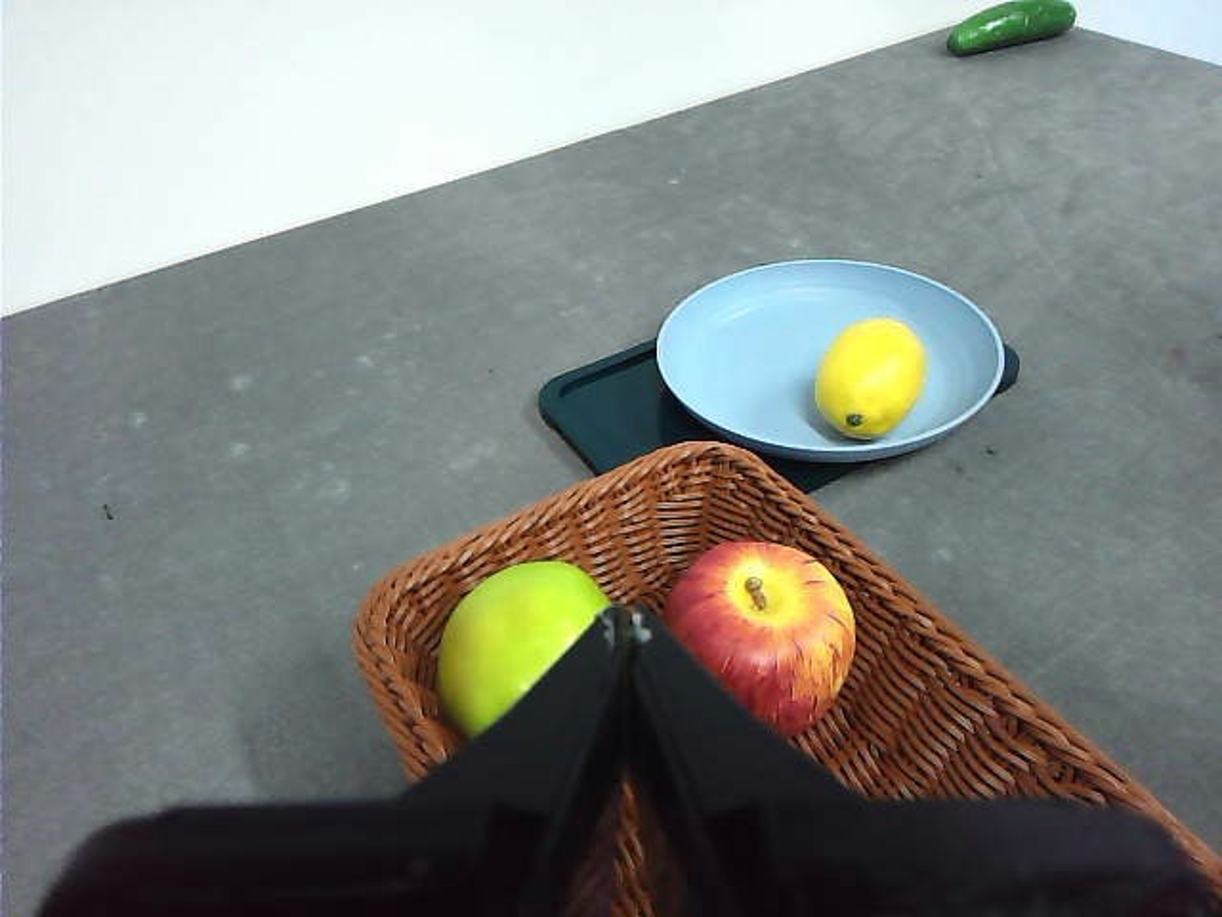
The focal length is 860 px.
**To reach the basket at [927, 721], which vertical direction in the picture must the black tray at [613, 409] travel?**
down

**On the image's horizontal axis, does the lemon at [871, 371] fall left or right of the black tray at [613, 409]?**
right

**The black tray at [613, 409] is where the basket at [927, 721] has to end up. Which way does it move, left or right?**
left

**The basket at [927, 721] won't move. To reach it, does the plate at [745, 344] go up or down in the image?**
down

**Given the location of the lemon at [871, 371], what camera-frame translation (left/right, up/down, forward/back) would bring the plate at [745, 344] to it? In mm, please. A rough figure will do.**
50 millimetres right, 30 millimetres down and 116 millimetres back

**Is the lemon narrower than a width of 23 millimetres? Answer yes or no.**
no

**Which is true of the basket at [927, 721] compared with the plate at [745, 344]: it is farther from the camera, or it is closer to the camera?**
closer

